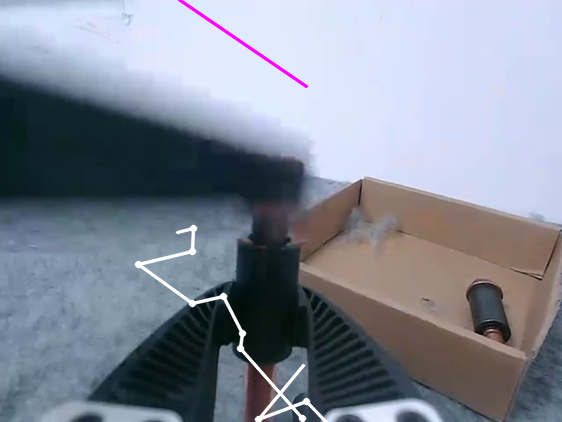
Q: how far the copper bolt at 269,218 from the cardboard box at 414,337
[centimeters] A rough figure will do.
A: Approx. 12cm
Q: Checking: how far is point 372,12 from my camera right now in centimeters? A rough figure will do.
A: Approx. 40cm
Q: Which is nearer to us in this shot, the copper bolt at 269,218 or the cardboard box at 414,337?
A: The copper bolt
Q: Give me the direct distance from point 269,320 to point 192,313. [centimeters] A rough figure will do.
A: Approx. 2cm
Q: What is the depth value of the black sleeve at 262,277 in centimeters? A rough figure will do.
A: Approx. 11cm
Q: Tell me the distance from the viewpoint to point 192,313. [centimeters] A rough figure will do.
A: Approx. 10cm
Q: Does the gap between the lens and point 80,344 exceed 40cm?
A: No
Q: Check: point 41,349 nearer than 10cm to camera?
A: No
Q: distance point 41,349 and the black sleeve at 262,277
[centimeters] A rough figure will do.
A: Approx. 19cm
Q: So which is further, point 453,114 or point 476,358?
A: Point 453,114
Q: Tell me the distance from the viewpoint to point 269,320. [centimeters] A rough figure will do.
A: Approx. 11cm
